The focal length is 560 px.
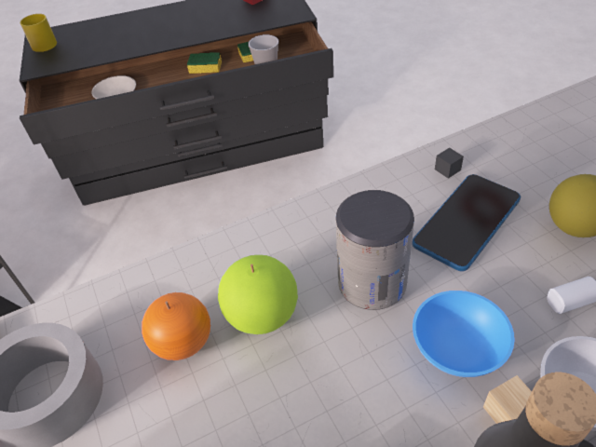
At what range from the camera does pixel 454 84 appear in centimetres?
219.2

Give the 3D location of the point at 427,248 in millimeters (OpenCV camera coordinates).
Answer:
(146, 28, 623)

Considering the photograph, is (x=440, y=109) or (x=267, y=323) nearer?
(x=267, y=323)

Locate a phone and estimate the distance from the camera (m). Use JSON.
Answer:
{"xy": [466, 222], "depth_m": 0.645}

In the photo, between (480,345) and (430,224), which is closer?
(480,345)

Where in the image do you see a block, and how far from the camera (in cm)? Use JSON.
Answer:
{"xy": [449, 162], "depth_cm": 69.3}

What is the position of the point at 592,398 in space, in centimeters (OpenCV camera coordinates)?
(14.1, 8.4, 26.6)

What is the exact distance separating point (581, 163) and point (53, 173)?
179.8 centimetres

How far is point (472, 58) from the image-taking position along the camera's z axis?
2308 mm

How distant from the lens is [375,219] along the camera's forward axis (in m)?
0.520

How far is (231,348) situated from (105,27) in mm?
1443

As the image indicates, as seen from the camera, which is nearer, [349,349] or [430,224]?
[349,349]

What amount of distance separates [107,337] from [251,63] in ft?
4.069

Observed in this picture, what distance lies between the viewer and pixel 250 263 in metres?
0.544

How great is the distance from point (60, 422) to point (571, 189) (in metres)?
0.555

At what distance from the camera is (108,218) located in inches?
71.84

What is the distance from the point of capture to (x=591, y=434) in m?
0.480

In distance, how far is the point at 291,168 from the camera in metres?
1.926

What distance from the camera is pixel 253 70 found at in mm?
1500
